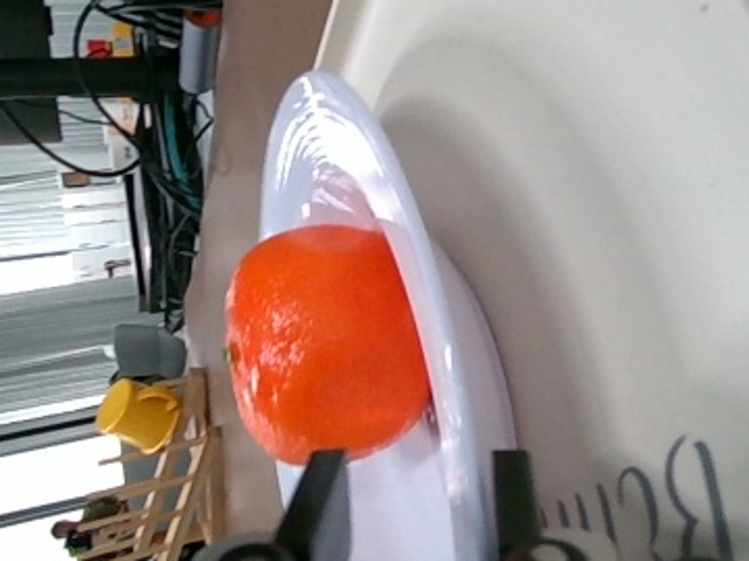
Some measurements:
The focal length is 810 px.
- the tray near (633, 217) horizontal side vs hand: right
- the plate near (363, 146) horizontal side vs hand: left
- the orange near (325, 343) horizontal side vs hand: left
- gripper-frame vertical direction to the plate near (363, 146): up
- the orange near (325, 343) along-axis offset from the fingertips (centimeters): 5.9
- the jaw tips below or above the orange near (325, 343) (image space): below
